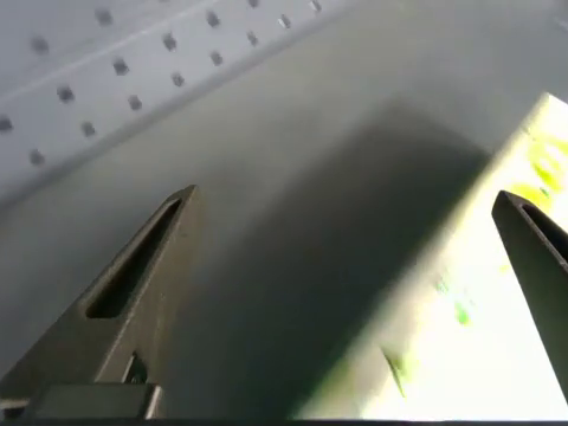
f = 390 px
How far off is the spot at (139, 134) from whoever took this picture?
0.22m.
Tell me: the spot at (238, 289) or the spot at (278, 26), which is nearer the camera?
The spot at (238, 289) is closer.
Find the distance between the spot at (410, 226) and the camera.
The spot at (410, 226) sits about 0.19m away.
How far away does the spot at (72, 193) sit from the point where this was shot?
The depth is 0.20m.
depth of the spot at (361, 230)
The spot at (361, 230) sits about 0.19m away.
Depth to the spot at (53, 187), please.
0.20m, roughly.
How far apart, point to point, are the spot at (53, 187) and the spot at (410, 226)?
Around 0.18m, point to point.
